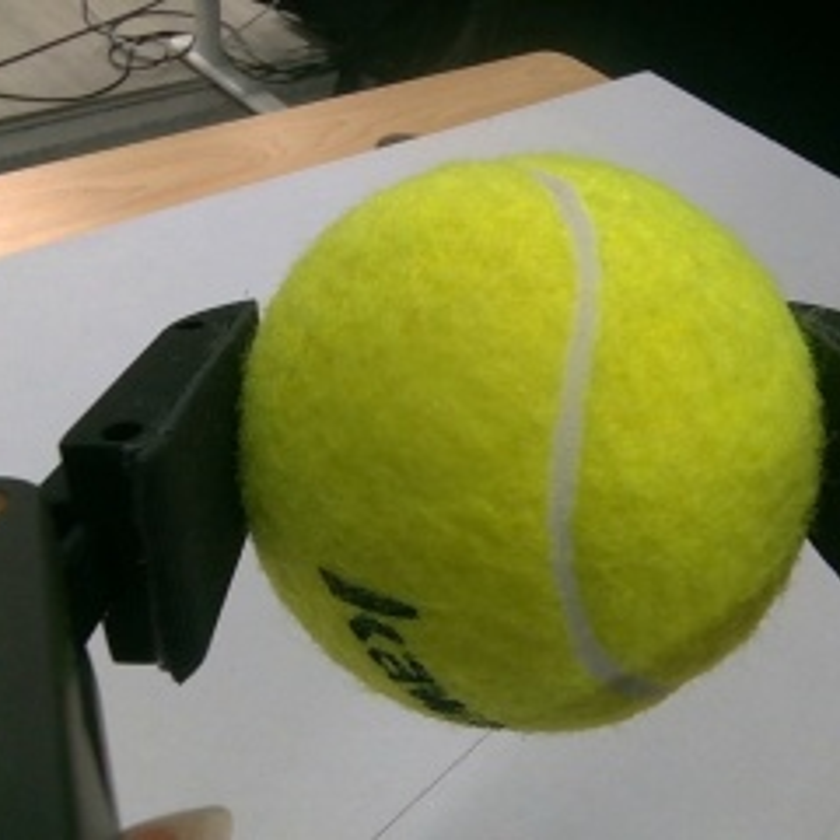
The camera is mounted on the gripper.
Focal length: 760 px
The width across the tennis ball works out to 5.4 centimetres.
